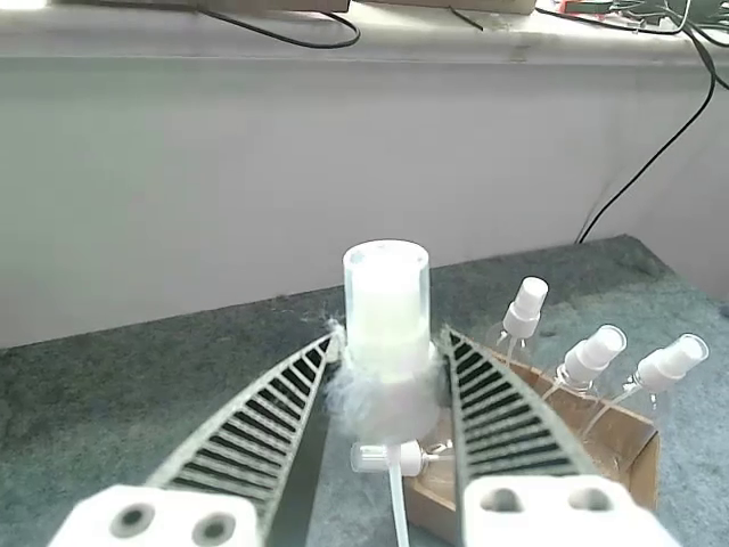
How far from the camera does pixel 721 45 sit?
574 millimetres

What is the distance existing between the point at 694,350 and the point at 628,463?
0.464 ft

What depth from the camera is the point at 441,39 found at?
41.6cm

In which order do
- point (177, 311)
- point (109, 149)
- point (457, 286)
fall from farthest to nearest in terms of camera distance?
point (457, 286) > point (177, 311) > point (109, 149)

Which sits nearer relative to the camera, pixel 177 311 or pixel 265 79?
pixel 265 79

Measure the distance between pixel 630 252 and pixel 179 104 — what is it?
0.62 metres

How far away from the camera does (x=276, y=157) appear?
44.2 cm

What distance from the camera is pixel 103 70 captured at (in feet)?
1.14

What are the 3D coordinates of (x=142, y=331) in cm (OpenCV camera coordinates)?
(-20.9, 5.3, 48.6)

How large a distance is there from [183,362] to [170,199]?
0.14m

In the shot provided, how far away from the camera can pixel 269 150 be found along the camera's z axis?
43.6cm

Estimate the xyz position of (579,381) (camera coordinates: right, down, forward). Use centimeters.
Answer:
(14.1, 7.0, 33.9)

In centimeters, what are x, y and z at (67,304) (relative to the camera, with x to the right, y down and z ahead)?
(-25.2, 2.6, 43.7)

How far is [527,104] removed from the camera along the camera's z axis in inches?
20.46

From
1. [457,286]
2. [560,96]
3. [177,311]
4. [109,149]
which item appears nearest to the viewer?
[109,149]

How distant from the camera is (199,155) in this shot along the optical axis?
1.355 feet

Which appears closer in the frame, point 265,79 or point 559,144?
point 265,79

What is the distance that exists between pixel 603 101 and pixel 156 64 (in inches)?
17.88

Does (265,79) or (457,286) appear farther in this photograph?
(457,286)

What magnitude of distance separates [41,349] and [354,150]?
329 millimetres

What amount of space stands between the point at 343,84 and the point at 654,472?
388 millimetres

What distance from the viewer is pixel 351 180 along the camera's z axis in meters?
0.49

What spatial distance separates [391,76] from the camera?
0.44m
